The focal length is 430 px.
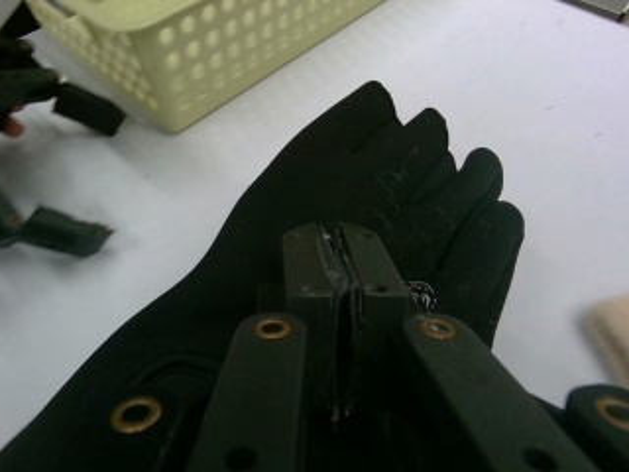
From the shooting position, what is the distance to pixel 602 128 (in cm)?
29.1

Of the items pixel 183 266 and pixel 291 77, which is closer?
pixel 183 266

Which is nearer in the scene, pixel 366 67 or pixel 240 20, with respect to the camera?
pixel 240 20

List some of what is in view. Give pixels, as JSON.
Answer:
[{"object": "black glove", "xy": [386, 185]}]

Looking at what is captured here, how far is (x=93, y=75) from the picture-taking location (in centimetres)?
31.5

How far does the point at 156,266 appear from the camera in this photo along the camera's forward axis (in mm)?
230

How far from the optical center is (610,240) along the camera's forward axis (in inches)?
9.56

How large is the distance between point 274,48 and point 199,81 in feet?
0.221

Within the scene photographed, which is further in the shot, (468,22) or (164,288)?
(468,22)

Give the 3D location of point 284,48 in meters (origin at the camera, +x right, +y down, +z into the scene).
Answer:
(-0.023, -0.137, 0.311)

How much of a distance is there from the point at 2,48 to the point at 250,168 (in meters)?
0.156

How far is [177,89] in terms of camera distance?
0.847ft

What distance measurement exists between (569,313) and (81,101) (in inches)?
11.93

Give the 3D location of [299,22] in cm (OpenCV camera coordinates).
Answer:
(-1.1, -15.5, 30.8)

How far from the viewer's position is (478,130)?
289 mm

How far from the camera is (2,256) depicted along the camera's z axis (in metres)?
0.231

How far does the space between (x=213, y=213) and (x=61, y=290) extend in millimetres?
91

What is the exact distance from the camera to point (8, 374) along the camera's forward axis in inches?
7.75
